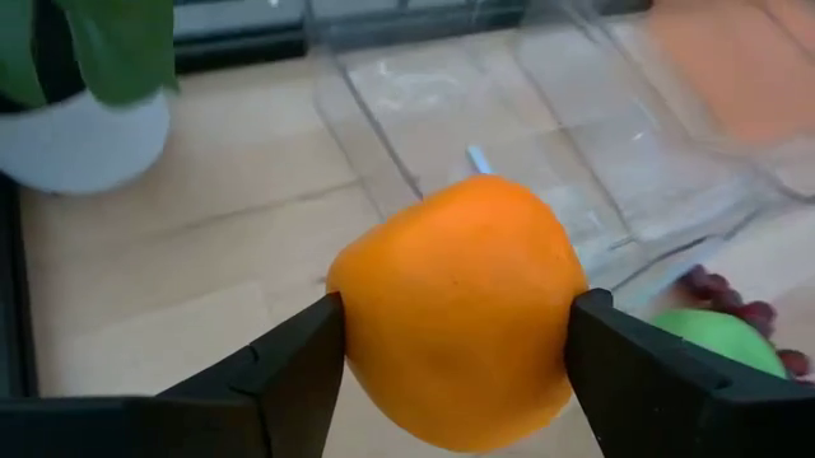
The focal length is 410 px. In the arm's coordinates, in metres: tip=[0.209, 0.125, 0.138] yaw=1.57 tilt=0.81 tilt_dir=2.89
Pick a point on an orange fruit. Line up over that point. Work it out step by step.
Orange fruit: at (453, 312)
Going straight down, the gripper lands at: (448, 305)
Error right in the image ≈ -0.006 m
Error up in the image ≈ -0.007 m
Image right, in the arm's axes = (cos(yaw), sin(yaw)) = (cos(1.57), sin(1.57)) = (0.001, 1.000)
Image up, in the arm's axes = (-sin(yaw), cos(yaw)) = (-1.000, 0.001)
Move = error right × image right + error up × image up = -0.006 × (0.001, 1.000) + (-0.007) × (-1.000, 0.001) = (0.007, -0.006) m
Goal = tip + move = (0.209, 0.125) + (0.007, -0.006) = (0.216, 0.119) m
Distance to move = √(0.007² + (-0.006)²) = 0.009 m
Lined up before the move (within 0.02 m)? 0.009 < 0.02, so yes
